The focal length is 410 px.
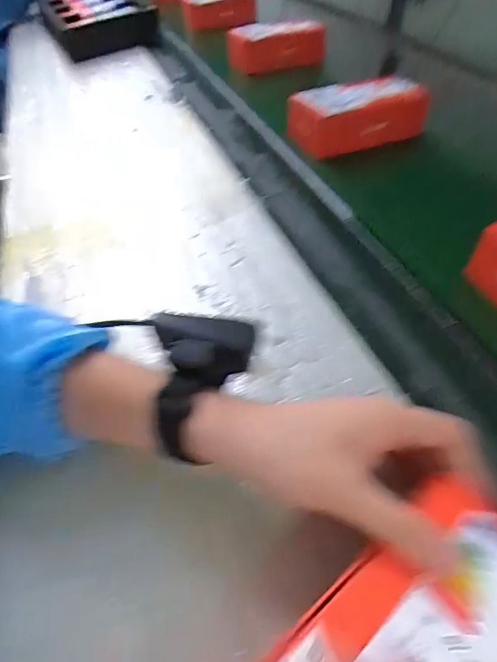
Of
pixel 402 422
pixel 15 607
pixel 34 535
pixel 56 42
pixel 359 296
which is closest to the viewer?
pixel 402 422

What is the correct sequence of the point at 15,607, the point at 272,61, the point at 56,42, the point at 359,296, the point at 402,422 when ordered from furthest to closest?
the point at 56,42 > the point at 272,61 > the point at 359,296 > the point at 15,607 > the point at 402,422

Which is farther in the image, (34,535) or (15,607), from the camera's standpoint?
(34,535)

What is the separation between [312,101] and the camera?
0.563 metres

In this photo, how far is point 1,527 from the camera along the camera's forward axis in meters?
0.263

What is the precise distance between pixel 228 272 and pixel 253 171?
7.60 inches

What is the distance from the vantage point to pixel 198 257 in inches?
17.64

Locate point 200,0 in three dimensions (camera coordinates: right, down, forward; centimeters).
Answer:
(-11.8, -81.6, 100.6)

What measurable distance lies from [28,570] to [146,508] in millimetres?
77

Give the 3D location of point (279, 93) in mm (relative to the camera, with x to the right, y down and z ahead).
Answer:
(74, -567, 973)

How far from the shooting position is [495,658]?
0.167 metres

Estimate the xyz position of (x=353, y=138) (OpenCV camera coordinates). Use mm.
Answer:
(145, -265, 564)

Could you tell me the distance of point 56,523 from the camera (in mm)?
271

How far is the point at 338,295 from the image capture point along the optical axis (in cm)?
39.6

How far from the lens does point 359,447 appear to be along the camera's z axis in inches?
8.12

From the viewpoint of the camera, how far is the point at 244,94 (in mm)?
967

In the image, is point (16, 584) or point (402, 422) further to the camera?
point (16, 584)

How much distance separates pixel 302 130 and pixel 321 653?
594 mm

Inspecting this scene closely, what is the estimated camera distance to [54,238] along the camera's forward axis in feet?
1.673

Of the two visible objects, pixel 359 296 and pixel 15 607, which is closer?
pixel 15 607

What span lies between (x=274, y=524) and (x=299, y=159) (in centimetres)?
50.4

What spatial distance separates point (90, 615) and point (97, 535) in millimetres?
44

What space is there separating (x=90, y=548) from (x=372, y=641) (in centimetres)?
17.8
